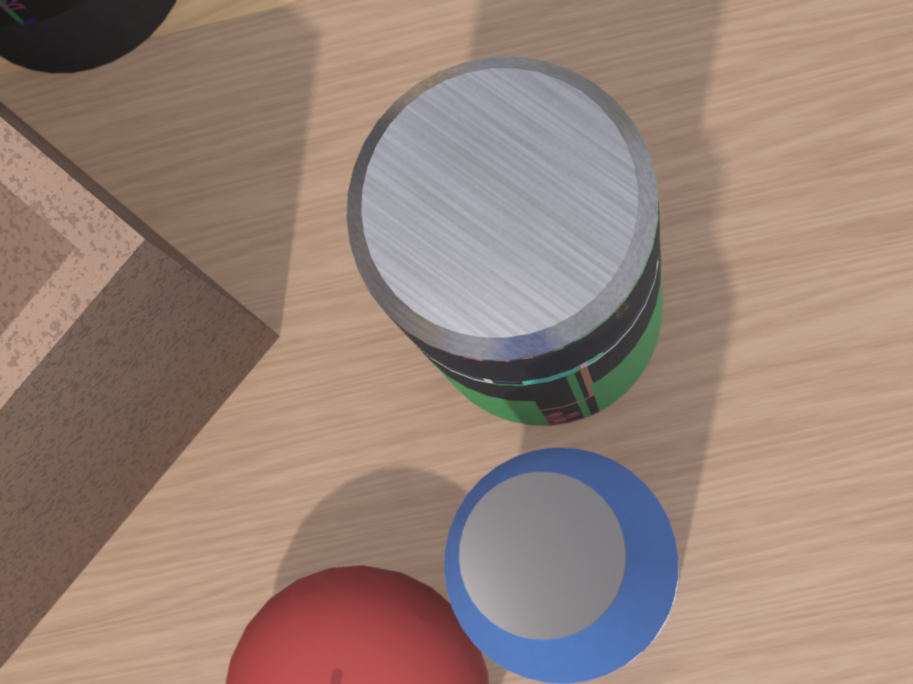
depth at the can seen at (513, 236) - 32.9 centimeters
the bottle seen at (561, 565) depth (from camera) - 28.5 centimeters
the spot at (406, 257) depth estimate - 33.2 centimeters
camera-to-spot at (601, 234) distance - 32.7 centimeters
